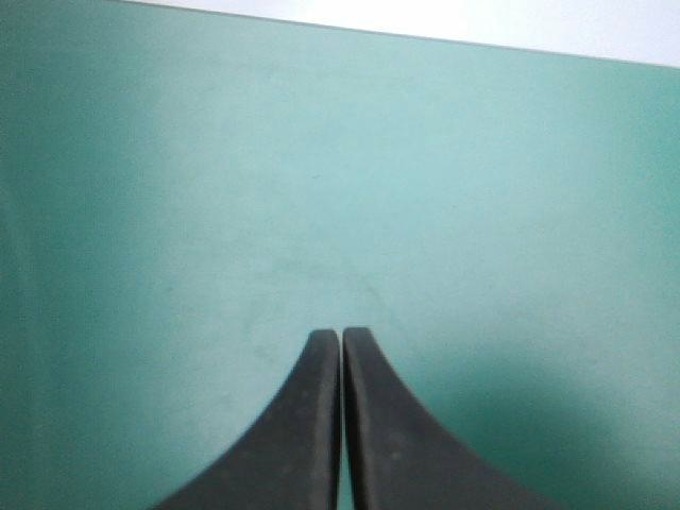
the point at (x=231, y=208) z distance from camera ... 14.8 inches
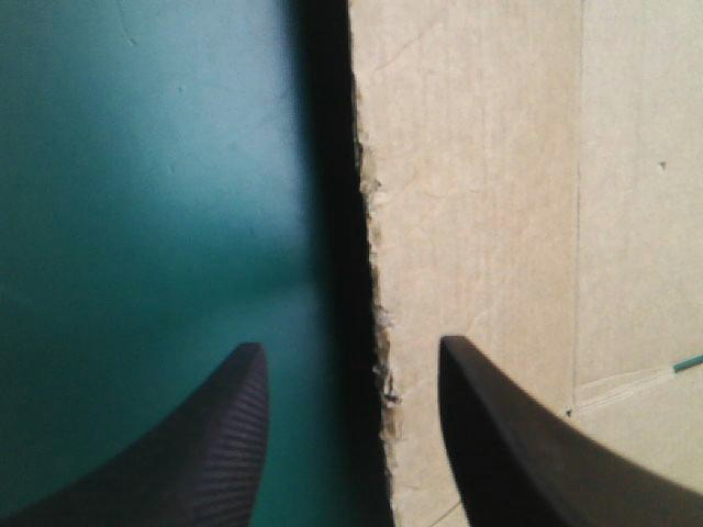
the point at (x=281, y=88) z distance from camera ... 6.2 inches
